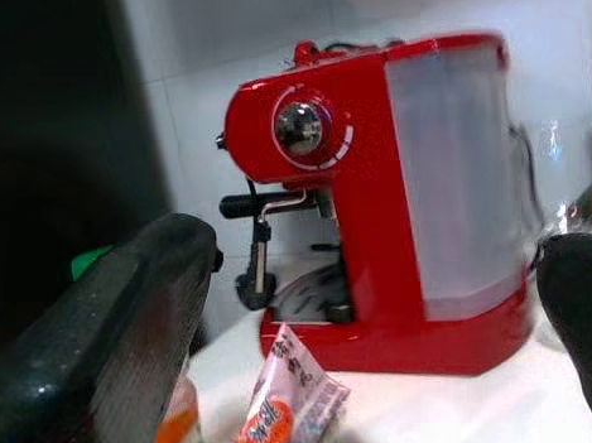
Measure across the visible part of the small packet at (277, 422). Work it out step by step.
Actual span ~ 3.7 cm
Endpoints: (249, 410), (321, 442)
Span in pixels = sqrt((321 - 249)**2 + (442 - 410)**2) = 79 px
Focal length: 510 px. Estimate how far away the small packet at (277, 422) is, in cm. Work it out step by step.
Distance from the camera = focal length * actual span / span in pixels = 510 * 3.7 / 79 = 23.9 cm
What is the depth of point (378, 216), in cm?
39.9
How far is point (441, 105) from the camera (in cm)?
38.2
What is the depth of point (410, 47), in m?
0.373
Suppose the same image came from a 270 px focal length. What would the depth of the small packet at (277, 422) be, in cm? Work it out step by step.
Distance from the camera = focal length * actual span / span in pixels = 270 * 3.7 / 79 = 12.6 cm
